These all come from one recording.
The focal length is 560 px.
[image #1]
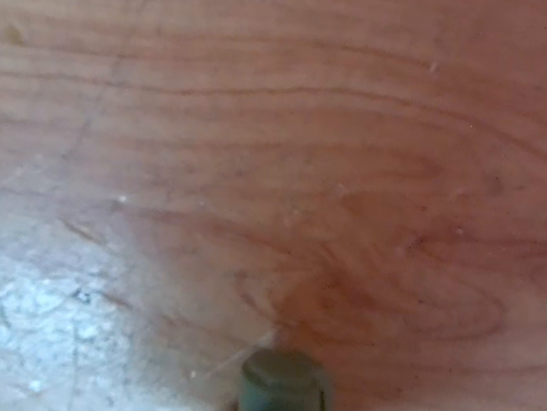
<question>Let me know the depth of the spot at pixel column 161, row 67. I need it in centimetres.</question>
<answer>8.2</answer>
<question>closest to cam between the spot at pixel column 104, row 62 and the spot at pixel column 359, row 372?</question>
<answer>spot at pixel column 104, row 62</answer>
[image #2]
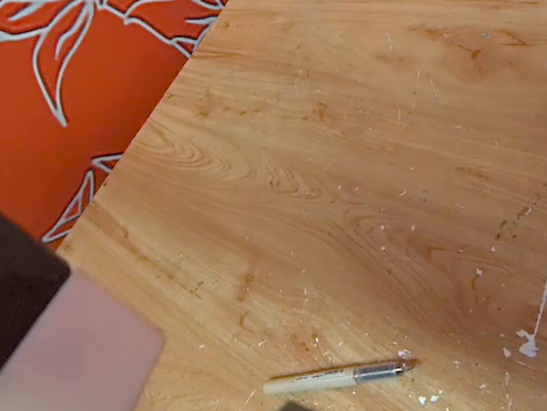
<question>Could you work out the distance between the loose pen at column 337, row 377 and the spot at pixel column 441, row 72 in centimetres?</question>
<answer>27.0</answer>
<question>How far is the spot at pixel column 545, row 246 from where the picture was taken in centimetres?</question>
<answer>38.4</answer>
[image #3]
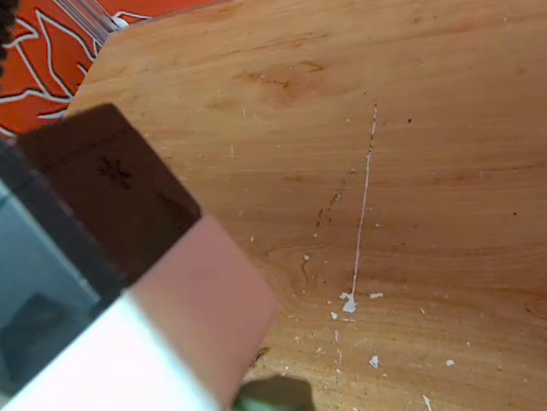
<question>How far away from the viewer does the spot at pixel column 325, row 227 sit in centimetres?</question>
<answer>46.0</answer>
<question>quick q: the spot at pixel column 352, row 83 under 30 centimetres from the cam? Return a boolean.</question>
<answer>False</answer>
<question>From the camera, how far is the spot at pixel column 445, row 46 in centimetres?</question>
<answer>47.9</answer>
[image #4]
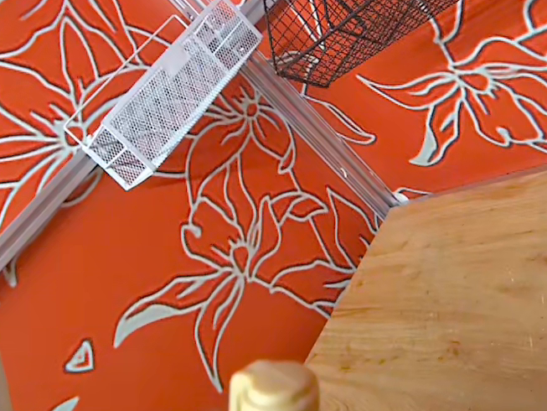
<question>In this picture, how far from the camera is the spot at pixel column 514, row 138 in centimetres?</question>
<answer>73.5</answer>
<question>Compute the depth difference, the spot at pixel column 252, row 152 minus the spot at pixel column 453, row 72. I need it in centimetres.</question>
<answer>21.0</answer>
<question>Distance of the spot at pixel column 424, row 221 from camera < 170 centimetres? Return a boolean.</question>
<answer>True</answer>
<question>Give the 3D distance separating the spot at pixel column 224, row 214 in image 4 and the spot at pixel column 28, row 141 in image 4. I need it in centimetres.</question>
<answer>29.9</answer>
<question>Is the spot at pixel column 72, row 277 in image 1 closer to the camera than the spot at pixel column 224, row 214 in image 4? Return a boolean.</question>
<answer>True</answer>
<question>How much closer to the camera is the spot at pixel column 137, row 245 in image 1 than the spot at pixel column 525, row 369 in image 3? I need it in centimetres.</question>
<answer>23.8</answer>
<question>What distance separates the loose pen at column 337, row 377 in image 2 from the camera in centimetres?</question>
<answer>41.9</answer>
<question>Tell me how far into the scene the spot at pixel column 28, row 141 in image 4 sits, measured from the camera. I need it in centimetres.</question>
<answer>77.6</answer>
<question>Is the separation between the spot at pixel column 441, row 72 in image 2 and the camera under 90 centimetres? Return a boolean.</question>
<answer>True</answer>
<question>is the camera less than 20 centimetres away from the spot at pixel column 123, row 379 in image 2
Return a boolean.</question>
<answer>True</answer>
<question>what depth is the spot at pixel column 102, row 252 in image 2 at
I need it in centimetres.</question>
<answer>68.0</answer>
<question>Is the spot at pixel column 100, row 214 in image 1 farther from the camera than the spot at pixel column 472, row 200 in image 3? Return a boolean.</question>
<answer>False</answer>
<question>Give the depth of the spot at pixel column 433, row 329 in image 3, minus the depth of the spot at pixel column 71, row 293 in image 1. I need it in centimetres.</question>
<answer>27.7</answer>
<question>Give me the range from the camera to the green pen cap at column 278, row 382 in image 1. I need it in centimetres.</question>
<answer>9.4</answer>
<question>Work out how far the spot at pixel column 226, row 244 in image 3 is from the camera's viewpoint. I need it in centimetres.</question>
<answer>9.8</answer>
